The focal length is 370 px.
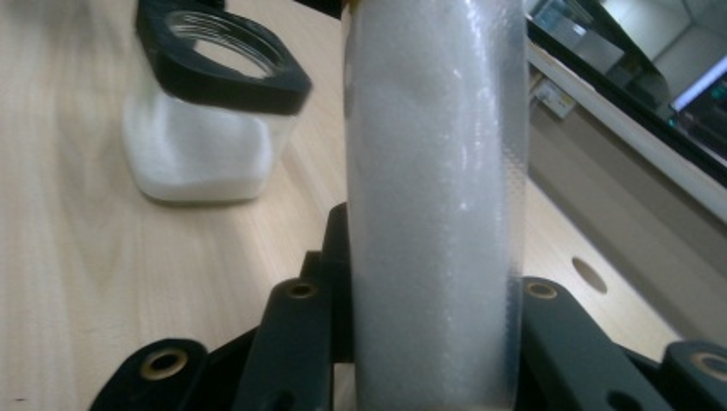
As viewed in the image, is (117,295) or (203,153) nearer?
(117,295)

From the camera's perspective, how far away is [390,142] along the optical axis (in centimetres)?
6.0

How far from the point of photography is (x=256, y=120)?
191 millimetres

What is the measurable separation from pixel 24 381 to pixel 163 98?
4.60 inches

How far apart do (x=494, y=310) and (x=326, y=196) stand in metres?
0.22

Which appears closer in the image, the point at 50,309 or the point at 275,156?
the point at 50,309

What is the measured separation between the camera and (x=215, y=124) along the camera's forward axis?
18.7 centimetres

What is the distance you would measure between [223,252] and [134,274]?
43 mm

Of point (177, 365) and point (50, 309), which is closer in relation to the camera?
point (177, 365)

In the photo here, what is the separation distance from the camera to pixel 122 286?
0.526 ft

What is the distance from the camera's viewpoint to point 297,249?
0.739 ft

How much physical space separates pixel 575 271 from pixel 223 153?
1.265 feet

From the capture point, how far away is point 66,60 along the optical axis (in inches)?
9.50

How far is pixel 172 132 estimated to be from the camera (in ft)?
0.61

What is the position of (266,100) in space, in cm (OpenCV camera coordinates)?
(-4.4, -4.9, 17.2)

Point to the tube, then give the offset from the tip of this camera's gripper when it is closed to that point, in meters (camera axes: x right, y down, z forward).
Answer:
(434, 197), offset (0.003, -0.008, -0.053)

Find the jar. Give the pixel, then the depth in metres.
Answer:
(210,120), 0.184 metres

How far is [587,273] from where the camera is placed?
42.3 cm

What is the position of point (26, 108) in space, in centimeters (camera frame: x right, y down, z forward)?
(-18.2, -5.2, 20.1)
